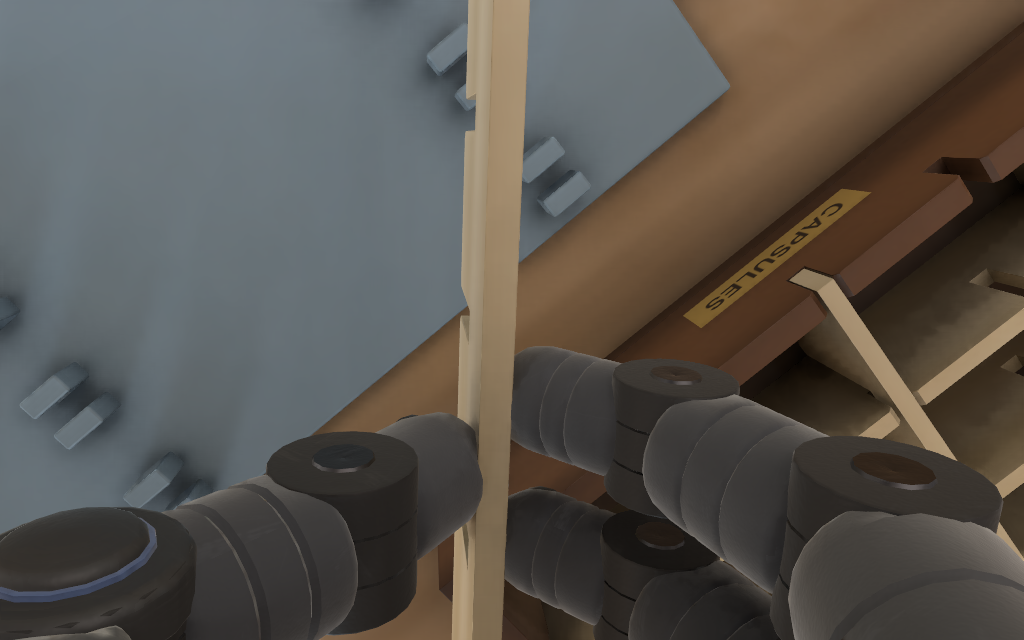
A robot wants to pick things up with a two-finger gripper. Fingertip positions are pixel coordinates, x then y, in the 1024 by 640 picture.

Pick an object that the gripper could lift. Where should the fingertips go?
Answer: [[531, 157], [586, 223]]

